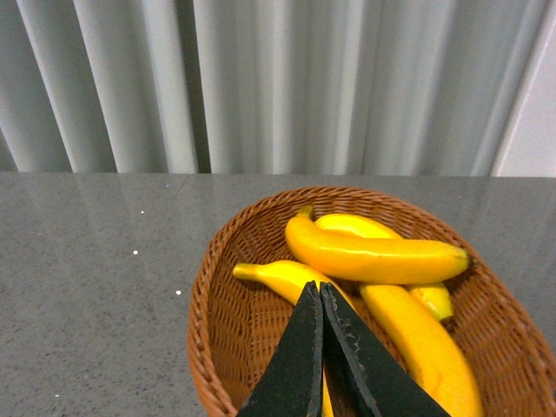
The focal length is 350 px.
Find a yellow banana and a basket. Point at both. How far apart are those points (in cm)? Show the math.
Yellow banana: at (340, 255), depth ≈ 32.6 cm
Basket: at (238, 319), depth ≈ 31.5 cm
Gap across the image ≈ 11.1 cm
Depth gap = 32.6 − 31.5 = 1.1 cm
Distance = √(gap across the image² + depth gap²) = √(11.1² + 1.1²) = 11.2 cm
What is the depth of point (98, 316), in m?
0.34
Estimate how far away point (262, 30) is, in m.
0.54
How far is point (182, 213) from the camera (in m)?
0.51
